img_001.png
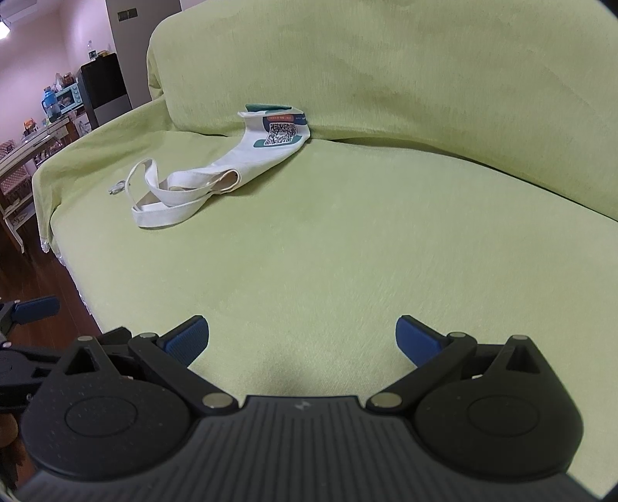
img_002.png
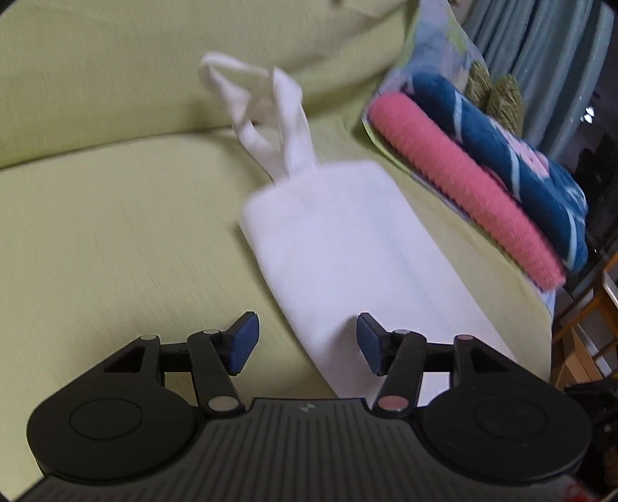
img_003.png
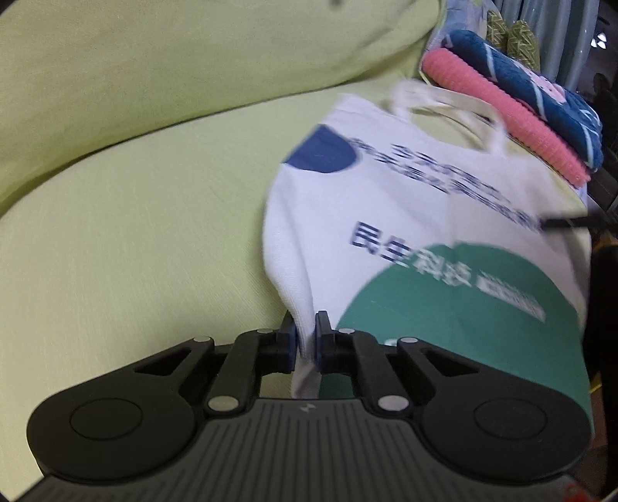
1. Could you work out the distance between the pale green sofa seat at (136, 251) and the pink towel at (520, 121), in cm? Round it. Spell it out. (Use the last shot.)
seventy-two centimetres
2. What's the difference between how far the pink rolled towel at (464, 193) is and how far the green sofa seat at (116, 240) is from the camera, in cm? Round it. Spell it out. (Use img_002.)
twenty-five centimetres
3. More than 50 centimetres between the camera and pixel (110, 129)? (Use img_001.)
yes
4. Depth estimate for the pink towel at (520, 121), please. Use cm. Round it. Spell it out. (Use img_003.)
forty-five centimetres
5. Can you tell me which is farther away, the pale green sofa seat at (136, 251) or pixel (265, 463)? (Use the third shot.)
the pale green sofa seat at (136, 251)
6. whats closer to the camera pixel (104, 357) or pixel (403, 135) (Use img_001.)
pixel (104, 357)
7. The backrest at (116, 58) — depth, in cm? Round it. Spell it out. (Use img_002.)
twenty centimetres
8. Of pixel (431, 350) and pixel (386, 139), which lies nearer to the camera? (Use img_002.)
pixel (431, 350)
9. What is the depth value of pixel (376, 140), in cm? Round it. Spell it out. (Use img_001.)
forty-seven centimetres
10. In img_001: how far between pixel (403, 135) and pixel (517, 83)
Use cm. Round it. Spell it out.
twenty-one centimetres
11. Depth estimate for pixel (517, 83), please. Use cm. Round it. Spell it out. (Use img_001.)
twenty-seven centimetres
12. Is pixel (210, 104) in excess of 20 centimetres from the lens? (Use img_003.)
yes
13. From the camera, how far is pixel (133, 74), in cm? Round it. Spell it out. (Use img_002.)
twenty-two centimetres
